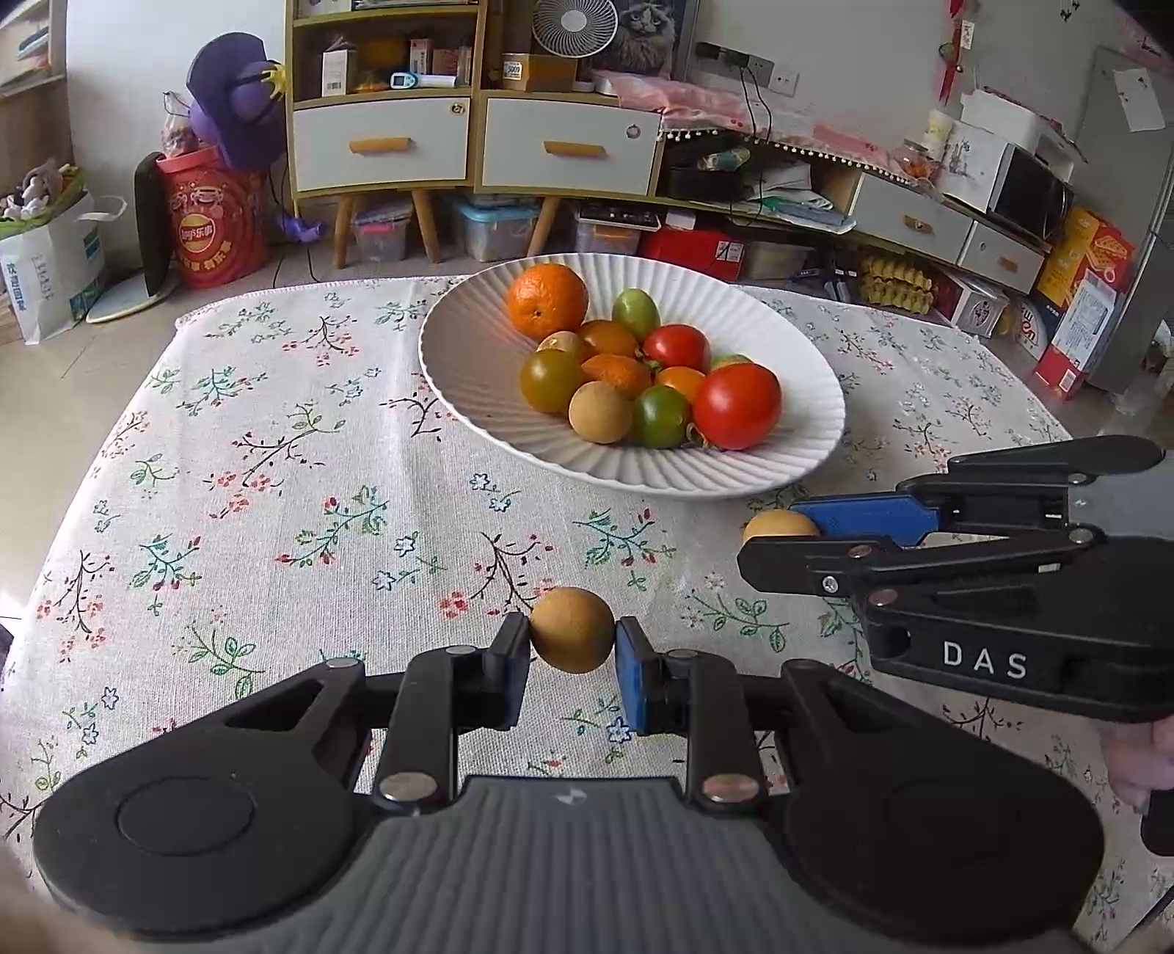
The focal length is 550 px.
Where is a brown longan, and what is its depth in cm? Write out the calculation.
Location: (571, 630)
Edges: (572, 587), (572, 674)
Size in pixels = 674 − 587 = 87 px
True size ≈ 2.4 cm
Distance from the camera = focal length × true size ÷ size in pixels = 550 × 2.4 ÷ 87 = 15.2 cm
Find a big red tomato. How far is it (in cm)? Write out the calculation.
Location: (736, 406)
Edges: (708, 373), (766, 436)
Size in pixels = √((766 − 708)² + (436 − 373)²) = 86 px
True size ≈ 3.6 cm
Distance from the camera = focal length × true size ÷ size in pixels = 550 × 3.6 ÷ 86 = 23.0 cm
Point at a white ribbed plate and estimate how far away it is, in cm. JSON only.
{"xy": [470, 368], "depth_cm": 24.3}
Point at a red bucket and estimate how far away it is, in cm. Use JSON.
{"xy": [210, 228], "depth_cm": 90.6}
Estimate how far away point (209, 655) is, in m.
0.163
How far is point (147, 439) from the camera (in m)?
0.232
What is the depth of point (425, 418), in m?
0.258
